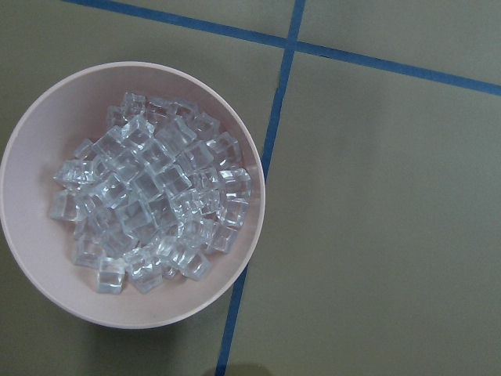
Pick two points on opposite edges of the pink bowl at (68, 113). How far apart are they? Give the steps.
Actual size ≈ 20.0 cm
Edge pixels: (132, 62), (132, 328)
Size in pixels = 328 - 62 = 266 px
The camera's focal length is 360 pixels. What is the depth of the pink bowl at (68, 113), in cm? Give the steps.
Distance from the camera = focal length × actual size / size in pixels = 360 × 20.0 / 266 = 27.1 cm
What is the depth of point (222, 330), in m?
0.37
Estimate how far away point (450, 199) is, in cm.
37.0
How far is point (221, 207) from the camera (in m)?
0.32
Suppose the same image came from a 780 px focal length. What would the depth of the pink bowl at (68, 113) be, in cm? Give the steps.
Distance from the camera = focal length × actual size / size in pixels = 780 × 20.0 / 266 = 58.6 cm
